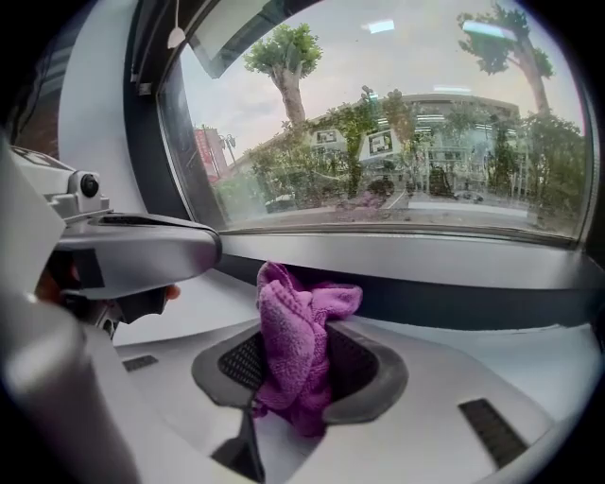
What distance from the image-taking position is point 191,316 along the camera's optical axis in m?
0.178

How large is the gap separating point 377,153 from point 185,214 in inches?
21.26

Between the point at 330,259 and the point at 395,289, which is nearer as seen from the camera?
the point at 395,289

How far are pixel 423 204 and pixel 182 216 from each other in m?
0.590

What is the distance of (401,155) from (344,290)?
0.145 meters

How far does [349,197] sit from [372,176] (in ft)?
0.123

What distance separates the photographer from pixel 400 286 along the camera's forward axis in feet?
0.280

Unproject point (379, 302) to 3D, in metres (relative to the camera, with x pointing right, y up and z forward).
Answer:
(0.060, -0.045, 0.100)

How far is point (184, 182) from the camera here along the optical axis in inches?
14.99

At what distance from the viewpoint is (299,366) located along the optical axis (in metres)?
0.076

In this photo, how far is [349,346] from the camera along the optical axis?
0.073 metres

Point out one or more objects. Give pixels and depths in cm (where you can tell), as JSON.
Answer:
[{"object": "cloth", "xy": [288, 321], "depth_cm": 8.1}, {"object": "dark frame strip", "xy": [454, 298]}]

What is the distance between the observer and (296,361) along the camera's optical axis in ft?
0.250

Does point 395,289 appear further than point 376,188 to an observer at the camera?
No

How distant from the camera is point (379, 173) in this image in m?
0.136

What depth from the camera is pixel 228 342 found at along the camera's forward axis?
6.5 centimetres

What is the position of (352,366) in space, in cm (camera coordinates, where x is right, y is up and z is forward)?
(3.1, -7.5, 7.1)

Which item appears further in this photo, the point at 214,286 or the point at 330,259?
the point at 214,286
